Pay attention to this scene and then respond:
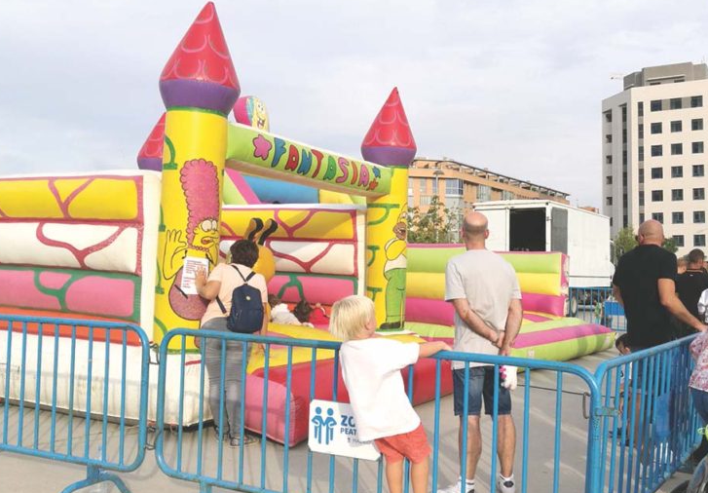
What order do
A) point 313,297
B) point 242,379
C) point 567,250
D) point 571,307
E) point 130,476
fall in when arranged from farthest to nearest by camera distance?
1. point 567,250
2. point 571,307
3. point 313,297
4. point 130,476
5. point 242,379

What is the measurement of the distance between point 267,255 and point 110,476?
293 centimetres

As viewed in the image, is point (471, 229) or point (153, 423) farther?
point (153, 423)

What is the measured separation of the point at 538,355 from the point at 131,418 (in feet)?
16.7

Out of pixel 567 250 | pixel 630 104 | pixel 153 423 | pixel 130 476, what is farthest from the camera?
pixel 630 104

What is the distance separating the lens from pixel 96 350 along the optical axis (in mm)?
5368

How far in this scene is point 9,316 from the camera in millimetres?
4313

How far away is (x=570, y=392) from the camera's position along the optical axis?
707 cm

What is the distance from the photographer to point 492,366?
3710mm

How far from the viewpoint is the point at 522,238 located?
674 inches

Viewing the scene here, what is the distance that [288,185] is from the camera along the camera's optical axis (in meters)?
13.2

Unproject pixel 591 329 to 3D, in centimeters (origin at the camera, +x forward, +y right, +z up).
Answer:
(999, 352, -123)

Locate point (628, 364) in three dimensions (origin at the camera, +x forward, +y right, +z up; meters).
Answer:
(3.25, 1.32, -0.57)

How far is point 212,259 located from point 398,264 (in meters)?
3.21

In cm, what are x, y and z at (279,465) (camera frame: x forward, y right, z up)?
(450, -49, -145)

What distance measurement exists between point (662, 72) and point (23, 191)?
6563 cm

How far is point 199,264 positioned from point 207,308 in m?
0.36

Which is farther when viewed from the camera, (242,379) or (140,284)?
(140,284)

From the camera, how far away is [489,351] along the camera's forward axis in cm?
374

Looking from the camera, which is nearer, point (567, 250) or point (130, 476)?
point (130, 476)

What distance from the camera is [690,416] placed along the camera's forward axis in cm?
430

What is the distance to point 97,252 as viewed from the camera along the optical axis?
546 cm

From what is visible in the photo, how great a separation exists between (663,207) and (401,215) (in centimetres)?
5474
